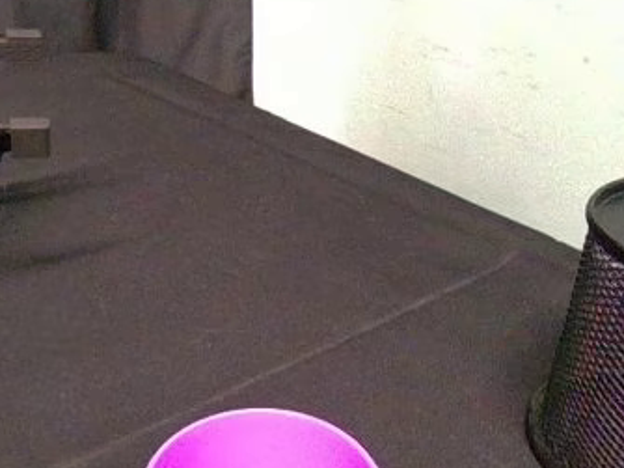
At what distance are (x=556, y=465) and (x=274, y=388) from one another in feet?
0.38

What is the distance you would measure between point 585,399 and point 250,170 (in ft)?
1.05

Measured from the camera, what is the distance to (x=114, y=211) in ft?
1.53

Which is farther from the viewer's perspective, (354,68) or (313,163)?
(354,68)

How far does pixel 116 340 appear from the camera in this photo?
344 millimetres

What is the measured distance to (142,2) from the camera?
871 mm

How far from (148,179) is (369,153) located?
1.736ft

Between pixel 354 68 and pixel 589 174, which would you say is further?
pixel 354 68

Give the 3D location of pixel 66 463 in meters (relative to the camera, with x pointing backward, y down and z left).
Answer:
(-0.271, 0.089, 0.095)

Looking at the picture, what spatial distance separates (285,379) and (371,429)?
0.152 ft

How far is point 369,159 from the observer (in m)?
0.56

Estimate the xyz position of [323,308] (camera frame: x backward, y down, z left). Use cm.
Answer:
(-37.9, 3.8, -0.5)

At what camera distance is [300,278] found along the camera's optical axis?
0.41 m

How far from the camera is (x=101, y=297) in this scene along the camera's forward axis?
377 mm

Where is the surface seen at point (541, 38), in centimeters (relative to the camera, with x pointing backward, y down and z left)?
(-75.4, -18.8, -21.7)

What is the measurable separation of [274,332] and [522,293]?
135 mm

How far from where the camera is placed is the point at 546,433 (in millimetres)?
294

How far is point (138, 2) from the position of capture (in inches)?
34.27

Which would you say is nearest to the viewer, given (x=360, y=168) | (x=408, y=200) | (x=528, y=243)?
(x=528, y=243)

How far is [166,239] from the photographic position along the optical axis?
0.44m

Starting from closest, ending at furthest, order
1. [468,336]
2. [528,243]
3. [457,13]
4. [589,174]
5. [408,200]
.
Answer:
[468,336], [528,243], [408,200], [589,174], [457,13]

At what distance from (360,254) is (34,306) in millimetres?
185

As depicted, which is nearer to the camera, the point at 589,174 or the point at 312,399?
the point at 312,399
